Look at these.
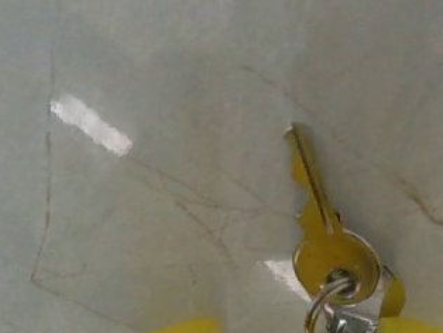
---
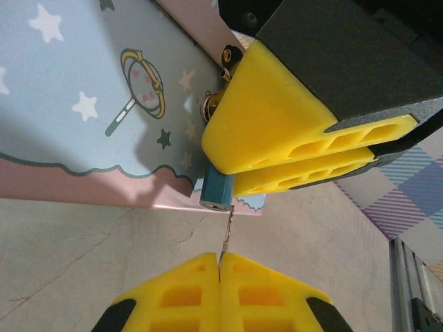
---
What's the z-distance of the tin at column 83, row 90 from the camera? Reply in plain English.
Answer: I'd estimate 2.4 inches.
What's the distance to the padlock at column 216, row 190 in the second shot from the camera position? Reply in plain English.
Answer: It's roughly 3.6 inches from the lens.
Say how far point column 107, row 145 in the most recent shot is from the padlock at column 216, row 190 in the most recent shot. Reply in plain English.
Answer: It comes to 1.5 inches.
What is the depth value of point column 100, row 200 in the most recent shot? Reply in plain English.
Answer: Roughly 2.8 inches.
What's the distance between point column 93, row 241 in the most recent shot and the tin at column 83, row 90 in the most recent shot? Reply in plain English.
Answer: I get 5.7 inches.
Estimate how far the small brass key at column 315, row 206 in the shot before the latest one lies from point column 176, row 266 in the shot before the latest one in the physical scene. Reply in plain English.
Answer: approx 1.0 inches
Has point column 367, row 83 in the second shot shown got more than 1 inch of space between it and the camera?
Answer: yes
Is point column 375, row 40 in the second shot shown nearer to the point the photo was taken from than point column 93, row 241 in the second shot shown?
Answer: yes
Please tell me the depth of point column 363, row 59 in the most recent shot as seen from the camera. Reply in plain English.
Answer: Close to 2.9 inches.
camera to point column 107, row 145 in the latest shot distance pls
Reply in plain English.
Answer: Estimated at 2.7 inches.
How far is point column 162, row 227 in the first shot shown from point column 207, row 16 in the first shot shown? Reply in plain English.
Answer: It's about 1.4 inches.
